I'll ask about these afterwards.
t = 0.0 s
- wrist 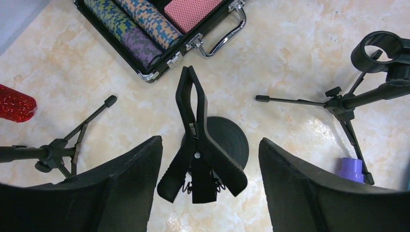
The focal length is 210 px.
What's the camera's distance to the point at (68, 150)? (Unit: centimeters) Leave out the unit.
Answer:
32.9
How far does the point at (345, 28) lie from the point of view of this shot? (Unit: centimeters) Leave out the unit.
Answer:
35.5
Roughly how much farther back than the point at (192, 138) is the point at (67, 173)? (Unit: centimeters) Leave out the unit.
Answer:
18.8
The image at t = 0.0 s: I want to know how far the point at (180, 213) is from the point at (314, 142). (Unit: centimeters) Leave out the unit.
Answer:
24.2
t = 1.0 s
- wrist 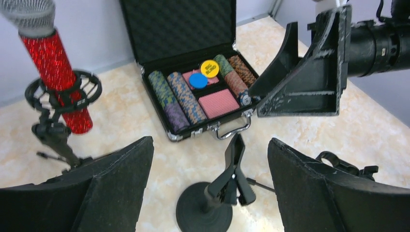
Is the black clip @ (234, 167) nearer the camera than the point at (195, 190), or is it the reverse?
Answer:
black clip @ (234, 167)
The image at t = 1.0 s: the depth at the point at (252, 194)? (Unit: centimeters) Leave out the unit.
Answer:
21.7
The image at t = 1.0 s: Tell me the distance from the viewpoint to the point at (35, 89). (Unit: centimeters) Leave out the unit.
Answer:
29.5
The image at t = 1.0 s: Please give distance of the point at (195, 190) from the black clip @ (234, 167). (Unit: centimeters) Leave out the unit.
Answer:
21.8
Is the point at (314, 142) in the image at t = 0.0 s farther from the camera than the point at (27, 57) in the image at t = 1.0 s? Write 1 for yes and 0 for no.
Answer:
0
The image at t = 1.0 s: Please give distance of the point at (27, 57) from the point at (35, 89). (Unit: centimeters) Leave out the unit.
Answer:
23.5
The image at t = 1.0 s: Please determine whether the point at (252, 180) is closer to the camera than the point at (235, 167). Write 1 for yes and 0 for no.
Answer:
0
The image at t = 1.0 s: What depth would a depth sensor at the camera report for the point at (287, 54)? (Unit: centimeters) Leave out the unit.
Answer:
30.2
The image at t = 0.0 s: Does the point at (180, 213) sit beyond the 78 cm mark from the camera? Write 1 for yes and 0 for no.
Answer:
0
